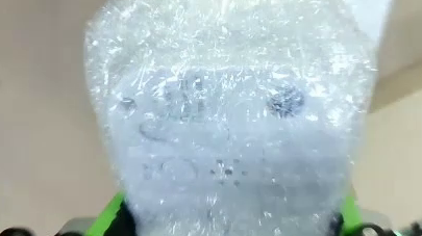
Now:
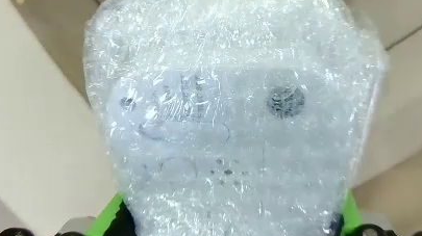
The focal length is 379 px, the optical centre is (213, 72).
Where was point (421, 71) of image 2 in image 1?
out of view
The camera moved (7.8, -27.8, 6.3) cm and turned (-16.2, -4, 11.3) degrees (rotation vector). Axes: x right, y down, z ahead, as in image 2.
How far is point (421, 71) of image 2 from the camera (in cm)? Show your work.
Match in image 1: out of view, so can't triangulate
Depth ≈ 31.5 cm
